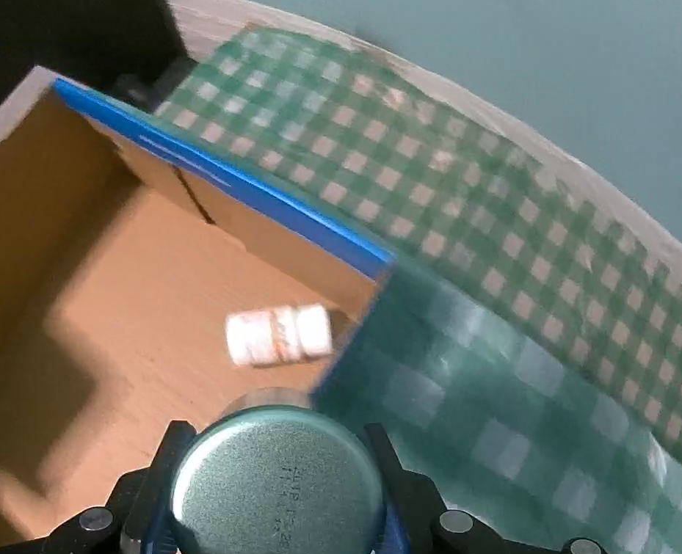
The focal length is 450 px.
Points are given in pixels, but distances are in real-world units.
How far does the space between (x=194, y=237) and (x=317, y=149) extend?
471mm

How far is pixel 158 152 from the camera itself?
21.4cm

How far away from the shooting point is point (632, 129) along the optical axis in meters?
0.531

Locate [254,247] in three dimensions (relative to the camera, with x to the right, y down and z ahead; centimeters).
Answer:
(-5.4, -1.9, 28.0)

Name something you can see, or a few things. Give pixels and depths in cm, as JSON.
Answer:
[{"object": "metal can", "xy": [274, 510], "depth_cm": 7.7}, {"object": "checked cloth", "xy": [550, 374], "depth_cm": 27.5}]

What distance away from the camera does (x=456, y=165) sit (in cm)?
69.6

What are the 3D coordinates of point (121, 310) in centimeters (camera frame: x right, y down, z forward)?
(-14.8, 2.1, 28.1)

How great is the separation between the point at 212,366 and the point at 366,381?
0.097 metres

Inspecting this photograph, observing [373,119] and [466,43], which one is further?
[373,119]

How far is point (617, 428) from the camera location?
0.265 m

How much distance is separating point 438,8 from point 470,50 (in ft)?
0.263

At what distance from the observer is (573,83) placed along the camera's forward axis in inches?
21.40

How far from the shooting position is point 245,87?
0.757 metres

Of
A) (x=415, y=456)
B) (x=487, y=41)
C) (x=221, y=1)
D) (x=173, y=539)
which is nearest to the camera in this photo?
(x=173, y=539)

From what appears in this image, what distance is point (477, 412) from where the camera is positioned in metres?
0.269

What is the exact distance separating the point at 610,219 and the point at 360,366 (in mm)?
618

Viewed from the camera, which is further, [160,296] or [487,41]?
[487,41]

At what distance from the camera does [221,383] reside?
0.879 ft
